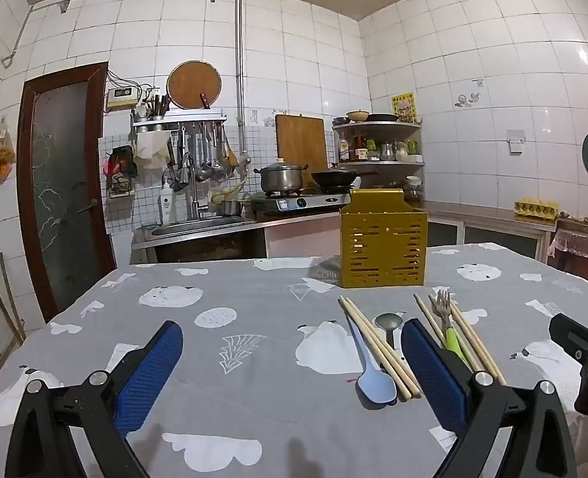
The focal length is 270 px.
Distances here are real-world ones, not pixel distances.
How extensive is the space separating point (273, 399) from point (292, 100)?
6.749 feet

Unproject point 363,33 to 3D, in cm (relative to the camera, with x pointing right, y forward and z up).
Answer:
(73.8, 210.4, 216.6)

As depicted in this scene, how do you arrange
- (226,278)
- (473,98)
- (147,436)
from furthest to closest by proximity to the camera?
(473,98)
(226,278)
(147,436)

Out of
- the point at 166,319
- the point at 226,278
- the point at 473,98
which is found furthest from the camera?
the point at 473,98

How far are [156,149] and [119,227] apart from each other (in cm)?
52.8

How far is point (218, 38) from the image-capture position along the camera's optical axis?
1.471 m

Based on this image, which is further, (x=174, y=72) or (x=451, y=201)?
(x=451, y=201)

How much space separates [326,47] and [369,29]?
64.1cm

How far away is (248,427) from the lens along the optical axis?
0.172 meters

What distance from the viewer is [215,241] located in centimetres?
120.7

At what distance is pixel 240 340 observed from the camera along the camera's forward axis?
12.08 inches

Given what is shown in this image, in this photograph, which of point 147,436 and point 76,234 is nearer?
point 147,436

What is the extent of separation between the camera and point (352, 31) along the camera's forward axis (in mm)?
2091

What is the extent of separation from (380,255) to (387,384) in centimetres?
25.7

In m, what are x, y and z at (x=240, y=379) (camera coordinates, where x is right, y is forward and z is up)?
(-0.053, 0.233, -0.138)

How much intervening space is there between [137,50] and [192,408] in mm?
1971

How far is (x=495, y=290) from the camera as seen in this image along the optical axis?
36.4cm

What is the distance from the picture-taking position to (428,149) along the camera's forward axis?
1920mm

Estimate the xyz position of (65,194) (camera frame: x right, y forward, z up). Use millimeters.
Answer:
(-1377, 1143, 285)

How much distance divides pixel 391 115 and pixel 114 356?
7.437ft

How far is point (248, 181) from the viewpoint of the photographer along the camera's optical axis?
177.0 centimetres

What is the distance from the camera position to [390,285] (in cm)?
44.5
